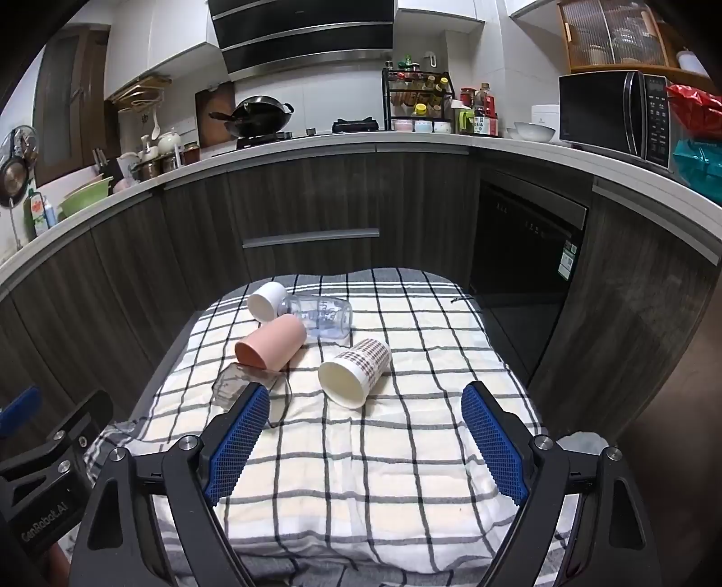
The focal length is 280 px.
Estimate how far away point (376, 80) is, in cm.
114.6
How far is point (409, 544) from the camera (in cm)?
20.1
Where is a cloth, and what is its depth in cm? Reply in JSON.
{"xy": [384, 492], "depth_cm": 25.6}
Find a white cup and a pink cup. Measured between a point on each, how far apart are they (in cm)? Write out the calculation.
White cup: at (347, 378), depth ≈ 33.3 cm
Pink cup: at (269, 347), depth ≈ 37.9 cm
Gap in the image plane ≈ 11.8 cm
Depth gap = 37.9 − 33.3 = 4.6 cm
Total distance = √(gap in the image plane² + depth gap²) = √(11.8² + 4.6²) = 12.7 cm
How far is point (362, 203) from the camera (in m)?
1.03
